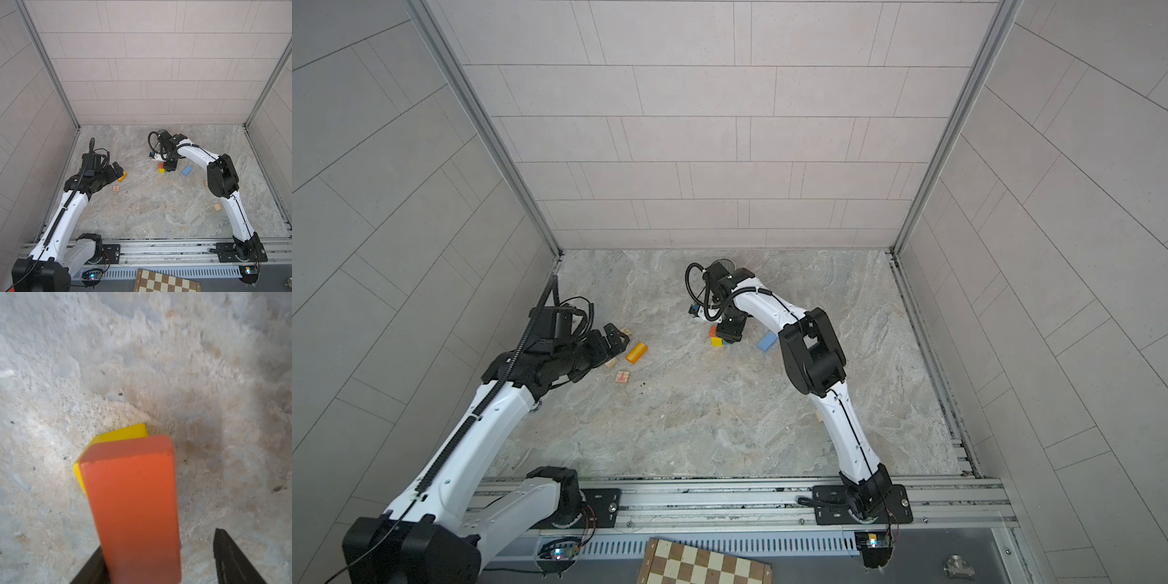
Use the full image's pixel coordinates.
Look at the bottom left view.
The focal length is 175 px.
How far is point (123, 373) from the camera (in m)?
0.088
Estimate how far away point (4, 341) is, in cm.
7.8
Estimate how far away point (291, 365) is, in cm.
9.5
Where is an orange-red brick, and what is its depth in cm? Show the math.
Location: (134, 501)
Endpoints: (91, 509), (177, 504)
Size in pixels = sqrt((177 - 91)**2 + (509 - 504)**2) = 86 px
Real size ~ 2.9 cm
Depth = focal length * real size / size in pixels = 175 * 2.9 / 86 = 5.9 cm
